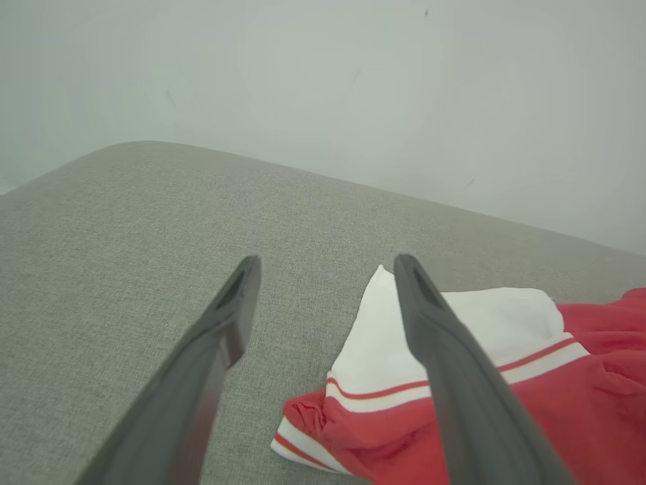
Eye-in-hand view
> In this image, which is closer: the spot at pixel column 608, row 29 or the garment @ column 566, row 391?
The garment @ column 566, row 391
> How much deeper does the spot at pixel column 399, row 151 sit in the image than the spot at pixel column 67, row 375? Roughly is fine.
45 centimeters
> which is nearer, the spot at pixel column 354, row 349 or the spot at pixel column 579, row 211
The spot at pixel column 354, row 349
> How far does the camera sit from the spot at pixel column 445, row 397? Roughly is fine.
7 centimeters
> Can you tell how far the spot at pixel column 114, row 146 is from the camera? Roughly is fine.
48 centimeters
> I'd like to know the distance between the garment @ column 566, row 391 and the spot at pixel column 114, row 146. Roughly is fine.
58 centimeters
